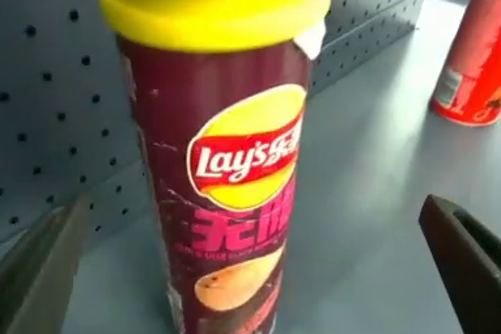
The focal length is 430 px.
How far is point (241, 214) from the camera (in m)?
0.167
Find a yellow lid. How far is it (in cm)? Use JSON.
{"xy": [187, 17], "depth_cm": 11.3}
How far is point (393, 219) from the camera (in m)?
0.342
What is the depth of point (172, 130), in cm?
14.1
